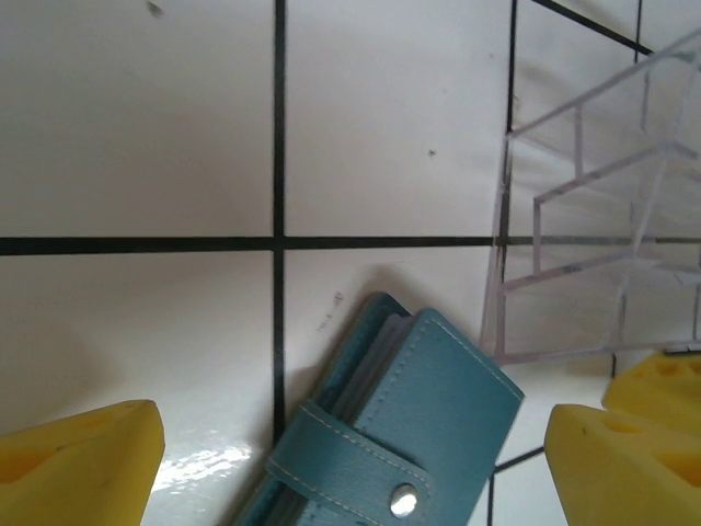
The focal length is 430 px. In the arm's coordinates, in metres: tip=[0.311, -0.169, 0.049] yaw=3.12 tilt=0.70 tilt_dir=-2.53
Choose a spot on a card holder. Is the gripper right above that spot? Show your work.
Card holder: pixel (395, 441)
Spot straight below the gripper: (275, 374)
Offset right in the image ≈ 0.028 m
Offset up in the image ≈ -0.020 m
Image right, in the arm's axes = (cos(yaw), sin(yaw)) = (cos(3.12), sin(3.12)) = (-1.000, 0.022)
Image up, in the arm's axes = (-sin(yaw), cos(yaw)) = (-0.022, -1.000)
Move = offset right × image right + offset up × image up = 0.028 × (-1.000, 0.022) + (-0.020) × (-0.022, -1.000) = (-0.028, 0.021) m
Target = tip + move = (0.311, -0.169) + (-0.028, 0.021) = (0.283, -0.148) m
Distance to move = √((-0.028)² + 0.021²) = 0.035 m
Lined up (within 0.02 m)? 0.035 ≥ 0.02, so no
